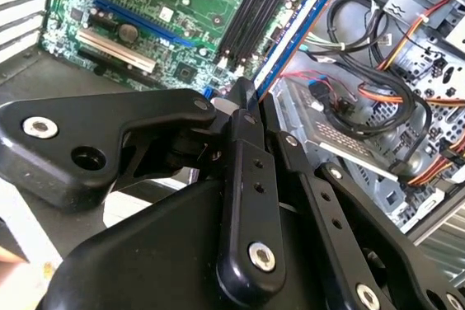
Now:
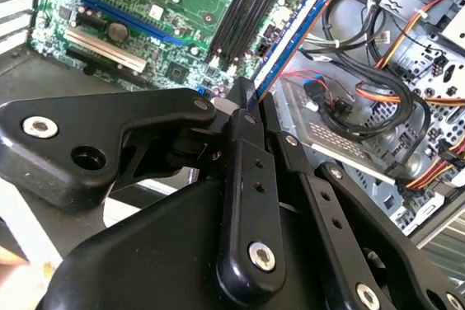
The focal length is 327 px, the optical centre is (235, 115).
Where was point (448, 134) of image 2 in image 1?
[448, 133]
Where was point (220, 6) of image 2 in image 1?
[229, 8]
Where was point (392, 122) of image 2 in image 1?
[396, 121]
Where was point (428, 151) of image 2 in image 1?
[428, 149]
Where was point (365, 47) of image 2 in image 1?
[368, 49]
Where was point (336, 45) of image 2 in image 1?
[342, 48]
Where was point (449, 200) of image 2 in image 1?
[449, 196]
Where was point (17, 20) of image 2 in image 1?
[31, 21]
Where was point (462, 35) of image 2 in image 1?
[464, 41]
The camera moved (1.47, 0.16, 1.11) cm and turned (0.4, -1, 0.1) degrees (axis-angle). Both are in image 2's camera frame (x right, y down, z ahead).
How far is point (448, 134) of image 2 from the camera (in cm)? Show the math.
Match in image 1: (448, 133)
Lens distortion: small
With the camera's turn undone = (448, 133) rotated by (-0.4, 1, -0.1) degrees = (456, 135)
Disparity in x = 456 - 448 = 8 px, too small to triangulate
Estimated depth ≈ 29.2 cm
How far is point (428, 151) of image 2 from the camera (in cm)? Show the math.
Match in image 1: (428, 149)
Lens distortion: small
With the camera's turn undone = (428, 149) rotated by (-0.4, 1, -0.1) degrees = (436, 151)
Disparity in x = 436 - 428 = 8 px, too small to triangulate
Estimated depth ≈ 30.0 cm
